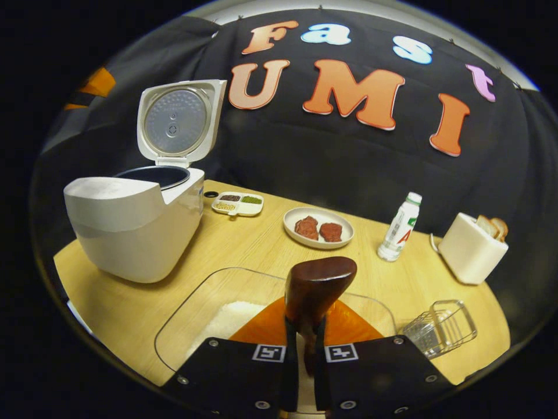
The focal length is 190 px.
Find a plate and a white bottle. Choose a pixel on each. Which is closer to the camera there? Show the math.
Plate: pixel (296, 214), depth ~ 62.6 cm
White bottle: pixel (404, 220), depth ~ 42.4 cm
Comparison: 42.4 < 62.6
Closer to the camera: white bottle
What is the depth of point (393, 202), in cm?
77.5
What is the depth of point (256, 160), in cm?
85.2
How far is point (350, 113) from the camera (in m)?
0.654
